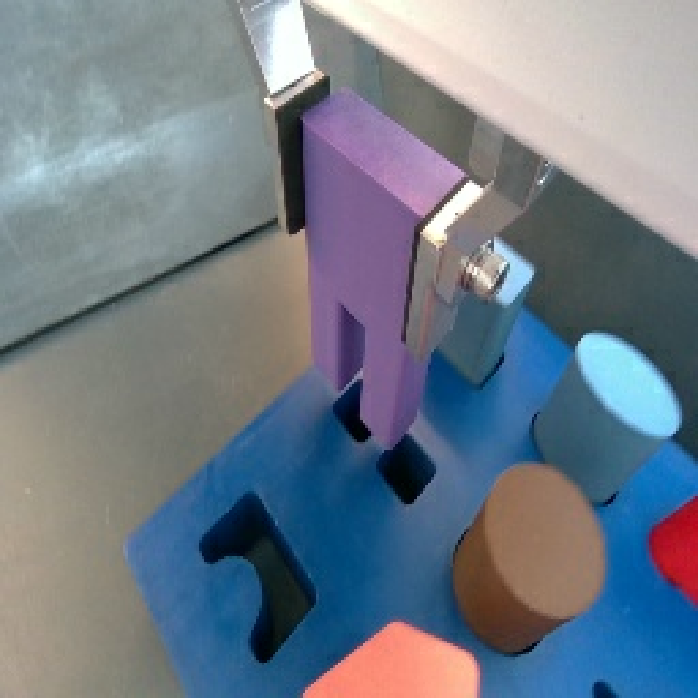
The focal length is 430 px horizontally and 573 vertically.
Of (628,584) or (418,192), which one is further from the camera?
(628,584)

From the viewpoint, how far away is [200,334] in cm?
30.6

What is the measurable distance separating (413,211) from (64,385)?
27.2 centimetres

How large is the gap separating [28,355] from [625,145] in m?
0.35

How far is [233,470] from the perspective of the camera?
207mm

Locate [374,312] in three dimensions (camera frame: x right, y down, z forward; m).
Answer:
(0.012, -0.010, 0.147)

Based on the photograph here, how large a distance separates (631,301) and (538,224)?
6.7 centimetres

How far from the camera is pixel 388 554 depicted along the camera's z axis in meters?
0.19

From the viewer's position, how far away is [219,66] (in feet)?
1.09

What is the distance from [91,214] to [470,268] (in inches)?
11.67

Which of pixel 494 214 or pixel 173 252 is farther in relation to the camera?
pixel 173 252

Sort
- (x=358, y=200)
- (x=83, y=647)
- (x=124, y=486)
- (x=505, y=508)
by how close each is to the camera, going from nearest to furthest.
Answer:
(x=358, y=200) < (x=505, y=508) < (x=83, y=647) < (x=124, y=486)

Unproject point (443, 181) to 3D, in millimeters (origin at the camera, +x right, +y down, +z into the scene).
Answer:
(28, -35, 117)

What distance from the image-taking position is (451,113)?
0.33 meters

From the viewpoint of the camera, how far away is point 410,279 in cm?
12.6

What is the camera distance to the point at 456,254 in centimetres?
10.8

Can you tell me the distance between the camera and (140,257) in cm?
31.8

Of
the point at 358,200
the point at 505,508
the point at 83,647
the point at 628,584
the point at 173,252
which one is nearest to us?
the point at 358,200

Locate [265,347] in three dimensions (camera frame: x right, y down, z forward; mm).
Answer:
(-53, -1, 302)

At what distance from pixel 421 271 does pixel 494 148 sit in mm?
29

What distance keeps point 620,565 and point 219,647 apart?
17.7 centimetres

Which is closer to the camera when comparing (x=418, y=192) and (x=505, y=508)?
(x=418, y=192)

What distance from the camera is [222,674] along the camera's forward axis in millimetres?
168
